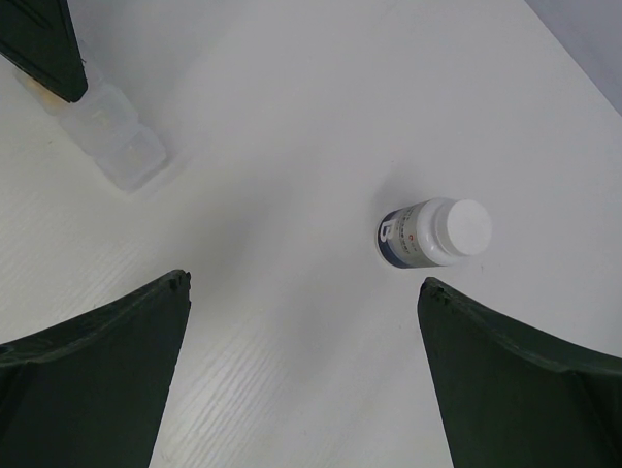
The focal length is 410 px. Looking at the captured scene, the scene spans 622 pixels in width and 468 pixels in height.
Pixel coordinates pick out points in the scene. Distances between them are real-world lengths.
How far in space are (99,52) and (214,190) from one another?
0.125 meters

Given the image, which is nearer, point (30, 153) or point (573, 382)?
point (573, 382)

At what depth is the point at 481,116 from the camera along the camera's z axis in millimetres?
399

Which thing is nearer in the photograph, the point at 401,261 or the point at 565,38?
the point at 401,261

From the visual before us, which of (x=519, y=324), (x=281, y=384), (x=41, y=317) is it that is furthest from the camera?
(x=281, y=384)

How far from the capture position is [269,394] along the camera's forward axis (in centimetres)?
29.7

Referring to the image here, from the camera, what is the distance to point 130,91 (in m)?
0.287

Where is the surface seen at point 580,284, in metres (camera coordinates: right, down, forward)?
(0.282, 0.053, 0.421)

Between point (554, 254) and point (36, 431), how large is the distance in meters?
0.455

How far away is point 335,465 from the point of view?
30.8 centimetres

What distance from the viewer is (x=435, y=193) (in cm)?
36.9

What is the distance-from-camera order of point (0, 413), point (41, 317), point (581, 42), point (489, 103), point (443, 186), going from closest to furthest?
point (0, 413)
point (41, 317)
point (443, 186)
point (489, 103)
point (581, 42)

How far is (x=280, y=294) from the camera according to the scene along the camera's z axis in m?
0.308

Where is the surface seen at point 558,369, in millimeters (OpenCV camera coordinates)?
(41, 22, 66)

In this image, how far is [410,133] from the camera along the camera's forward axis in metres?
0.366

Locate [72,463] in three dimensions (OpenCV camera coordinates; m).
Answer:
(-0.048, 0.046, 0.080)

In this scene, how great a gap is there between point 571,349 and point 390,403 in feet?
0.897

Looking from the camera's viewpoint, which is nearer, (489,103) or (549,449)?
(549,449)

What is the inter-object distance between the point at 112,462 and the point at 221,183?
0.749ft

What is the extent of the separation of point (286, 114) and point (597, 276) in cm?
37.3

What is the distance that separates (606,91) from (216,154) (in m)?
0.463

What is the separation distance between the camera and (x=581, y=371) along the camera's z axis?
63 mm

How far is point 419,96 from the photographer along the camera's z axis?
375 millimetres
